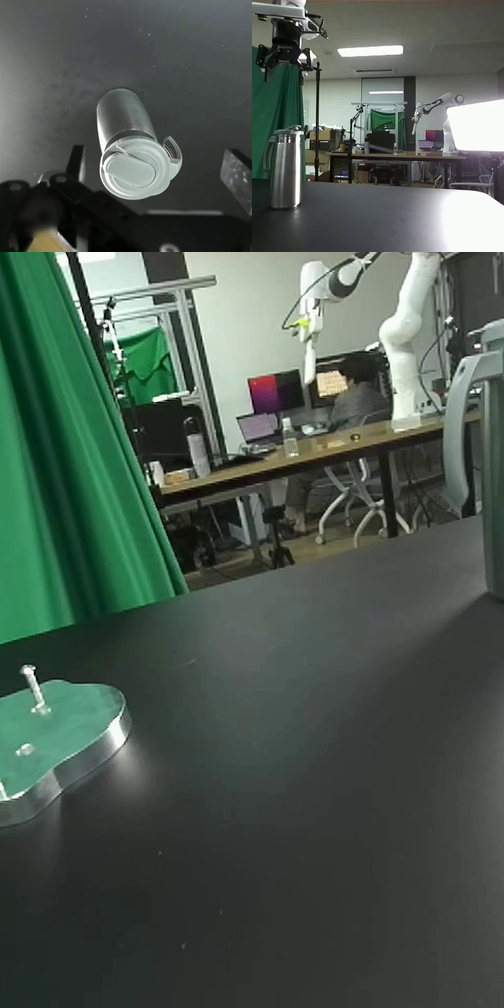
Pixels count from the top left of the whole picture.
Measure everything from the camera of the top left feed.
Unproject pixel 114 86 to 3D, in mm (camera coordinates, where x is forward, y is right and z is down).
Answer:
(513, -24, -80)

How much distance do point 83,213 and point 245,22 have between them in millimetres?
517

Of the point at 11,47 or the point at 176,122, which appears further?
the point at 176,122

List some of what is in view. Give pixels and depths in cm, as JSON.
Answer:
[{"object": "lid", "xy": [131, 171], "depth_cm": 31.4}]

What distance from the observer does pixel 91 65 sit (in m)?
0.493

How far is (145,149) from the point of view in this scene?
0.305 m

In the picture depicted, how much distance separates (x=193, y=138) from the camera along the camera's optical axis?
580 millimetres

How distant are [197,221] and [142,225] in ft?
0.085

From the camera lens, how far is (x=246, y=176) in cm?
13.8

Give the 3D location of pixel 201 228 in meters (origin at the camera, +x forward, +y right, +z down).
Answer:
(0.091, 0.026, 0.036)

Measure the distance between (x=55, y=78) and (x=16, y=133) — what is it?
0.491ft

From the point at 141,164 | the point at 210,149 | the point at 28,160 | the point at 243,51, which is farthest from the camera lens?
the point at 210,149

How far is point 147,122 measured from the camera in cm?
38.1

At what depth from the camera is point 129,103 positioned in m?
0.435

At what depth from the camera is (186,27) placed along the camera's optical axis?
1.593ft

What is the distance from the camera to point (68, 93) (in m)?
0.509

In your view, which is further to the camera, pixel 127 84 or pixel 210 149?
pixel 210 149

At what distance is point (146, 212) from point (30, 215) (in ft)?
1.901
